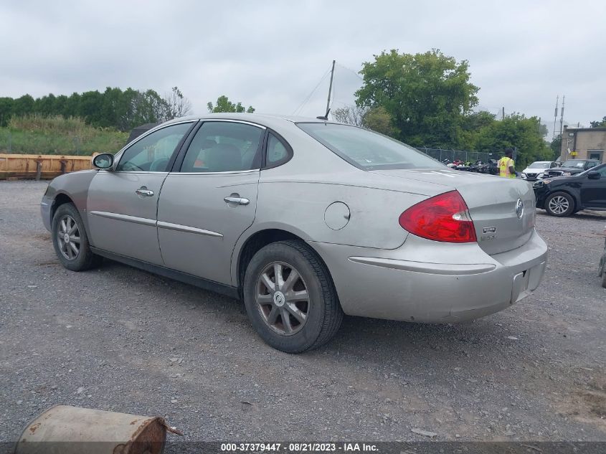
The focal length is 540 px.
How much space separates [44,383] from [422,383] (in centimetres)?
216

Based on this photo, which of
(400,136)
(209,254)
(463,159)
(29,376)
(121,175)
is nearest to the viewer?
(29,376)

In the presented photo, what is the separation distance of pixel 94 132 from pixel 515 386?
96.3 ft

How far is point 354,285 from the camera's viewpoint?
3.16 metres

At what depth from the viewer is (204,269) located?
3.99 metres

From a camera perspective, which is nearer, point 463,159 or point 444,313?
point 444,313

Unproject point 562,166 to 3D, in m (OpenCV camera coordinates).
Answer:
(14.30, -3.36, 29.88)

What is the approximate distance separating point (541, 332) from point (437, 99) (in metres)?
59.6

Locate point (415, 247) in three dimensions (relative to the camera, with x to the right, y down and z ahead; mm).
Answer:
(623, 111, 3002)

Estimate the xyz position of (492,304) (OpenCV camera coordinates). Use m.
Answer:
(1.08, 0.44, 3.09)

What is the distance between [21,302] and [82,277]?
0.79m

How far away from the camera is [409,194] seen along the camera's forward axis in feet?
10.1

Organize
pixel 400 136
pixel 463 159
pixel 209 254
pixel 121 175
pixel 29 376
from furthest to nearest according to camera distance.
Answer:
1. pixel 400 136
2. pixel 463 159
3. pixel 121 175
4. pixel 209 254
5. pixel 29 376

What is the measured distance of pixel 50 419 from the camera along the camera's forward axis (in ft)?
7.30

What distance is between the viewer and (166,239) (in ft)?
13.8

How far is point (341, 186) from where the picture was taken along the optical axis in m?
3.26

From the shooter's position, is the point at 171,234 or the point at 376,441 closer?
the point at 376,441

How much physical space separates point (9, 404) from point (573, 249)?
779 cm

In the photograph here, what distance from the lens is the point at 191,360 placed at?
342 cm

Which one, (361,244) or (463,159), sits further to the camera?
(463,159)

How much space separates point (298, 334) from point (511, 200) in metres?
1.58

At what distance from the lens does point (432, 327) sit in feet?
13.8

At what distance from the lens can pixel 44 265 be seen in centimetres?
562
